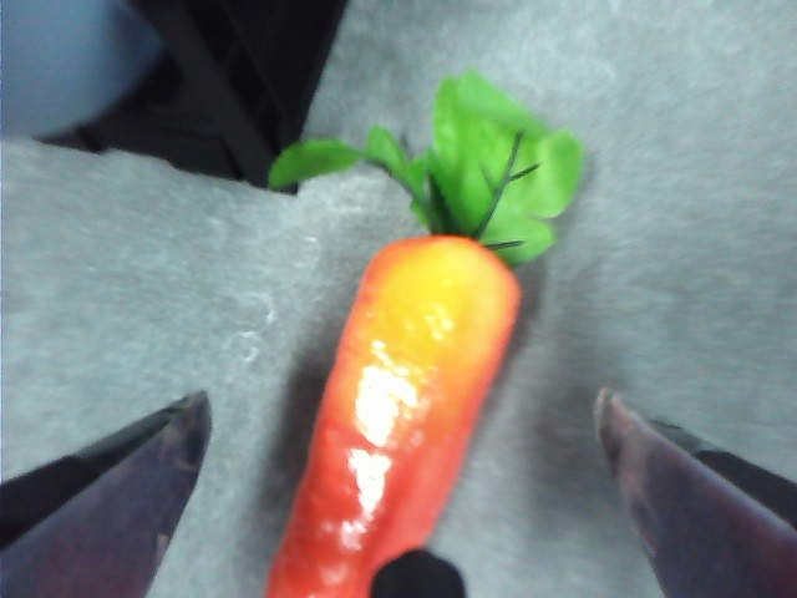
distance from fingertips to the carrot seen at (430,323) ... 2 cm
